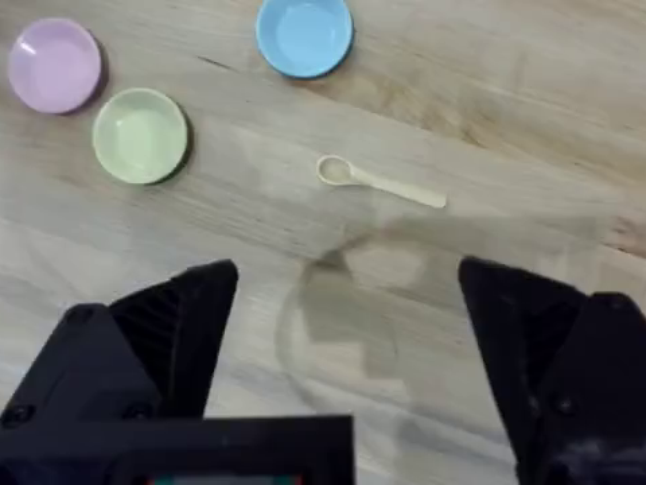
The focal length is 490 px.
Has the spoon at (378, 182) got more than 0.76 meters of space between it and the camera? (yes/no)
no
What's the distance from my viewpoint to the pink plate at (57, 65) (m)?
0.424
What's the depth to the surface at (530, 185) (m)?
0.397
what depth is the surface at (263, 373) at
Answer in m.
0.416
